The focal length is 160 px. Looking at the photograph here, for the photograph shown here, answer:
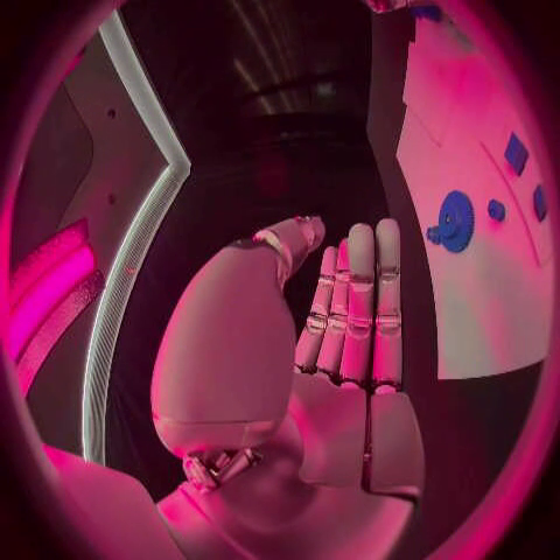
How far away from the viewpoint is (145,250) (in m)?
1.00

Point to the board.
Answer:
(478,316)

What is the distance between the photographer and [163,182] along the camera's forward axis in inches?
45.02

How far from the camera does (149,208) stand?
1048mm

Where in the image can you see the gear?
(453, 221)
